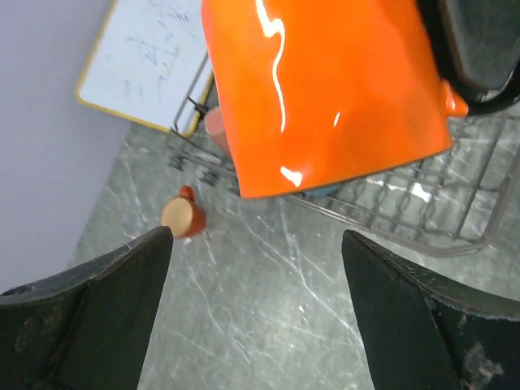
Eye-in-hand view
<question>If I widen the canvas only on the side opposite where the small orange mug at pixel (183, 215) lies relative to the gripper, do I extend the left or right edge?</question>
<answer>right</answer>
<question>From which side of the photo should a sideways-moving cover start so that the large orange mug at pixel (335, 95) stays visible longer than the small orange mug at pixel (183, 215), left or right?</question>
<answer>left</answer>
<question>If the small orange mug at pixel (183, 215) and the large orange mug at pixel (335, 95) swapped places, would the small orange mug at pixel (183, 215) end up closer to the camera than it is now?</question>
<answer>yes</answer>
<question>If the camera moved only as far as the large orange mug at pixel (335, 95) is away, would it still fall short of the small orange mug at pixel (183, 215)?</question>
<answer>yes</answer>
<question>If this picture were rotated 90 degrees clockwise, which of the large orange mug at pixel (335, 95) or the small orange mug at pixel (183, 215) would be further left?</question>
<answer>the small orange mug</answer>
